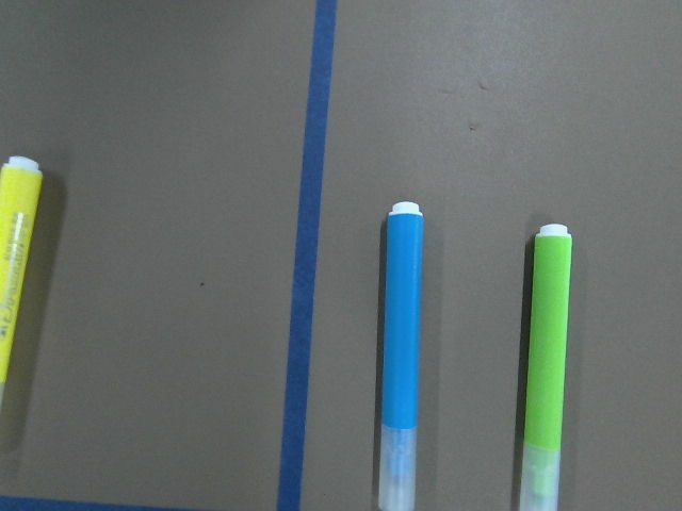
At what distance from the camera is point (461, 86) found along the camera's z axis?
0.235 metres

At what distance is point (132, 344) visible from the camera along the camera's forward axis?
0.716 feet

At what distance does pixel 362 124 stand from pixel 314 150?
26 mm

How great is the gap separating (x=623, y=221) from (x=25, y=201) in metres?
0.271

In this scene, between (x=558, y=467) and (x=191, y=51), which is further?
(x=191, y=51)

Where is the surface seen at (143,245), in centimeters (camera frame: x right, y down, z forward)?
(-9.0, -0.4, 22.3)

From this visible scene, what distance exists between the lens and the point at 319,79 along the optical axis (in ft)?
0.765

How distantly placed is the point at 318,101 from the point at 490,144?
84 millimetres

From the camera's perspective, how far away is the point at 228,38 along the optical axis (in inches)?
9.19

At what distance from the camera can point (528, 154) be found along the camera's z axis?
233 millimetres

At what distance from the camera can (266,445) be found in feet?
0.709

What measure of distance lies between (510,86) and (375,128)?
69 millimetres

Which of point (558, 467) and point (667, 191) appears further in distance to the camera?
point (667, 191)

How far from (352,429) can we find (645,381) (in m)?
0.136

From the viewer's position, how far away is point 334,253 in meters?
0.225

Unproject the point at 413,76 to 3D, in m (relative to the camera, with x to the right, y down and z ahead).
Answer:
(0.035, -0.085, 0.235)

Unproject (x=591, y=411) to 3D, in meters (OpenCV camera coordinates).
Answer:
(0.114, 0.072, 0.222)

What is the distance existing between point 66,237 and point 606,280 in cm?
24.8

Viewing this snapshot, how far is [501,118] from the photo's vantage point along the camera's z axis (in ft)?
0.769

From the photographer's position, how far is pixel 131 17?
0.764 feet
